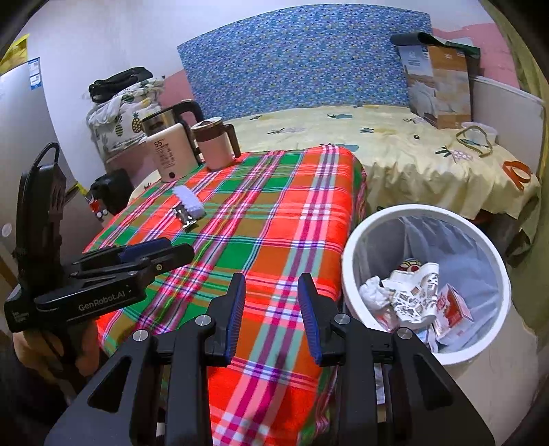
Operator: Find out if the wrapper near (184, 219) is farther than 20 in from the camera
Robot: no
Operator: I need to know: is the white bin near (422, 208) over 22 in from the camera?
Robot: no
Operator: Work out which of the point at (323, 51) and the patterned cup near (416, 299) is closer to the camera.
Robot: the patterned cup near (416, 299)
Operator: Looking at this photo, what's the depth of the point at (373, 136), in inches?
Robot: 29.0 in
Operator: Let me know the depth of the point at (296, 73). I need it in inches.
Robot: 46.2 in
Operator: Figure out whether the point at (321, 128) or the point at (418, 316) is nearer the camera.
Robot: the point at (418, 316)
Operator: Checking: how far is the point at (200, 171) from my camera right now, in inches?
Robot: 22.9 in
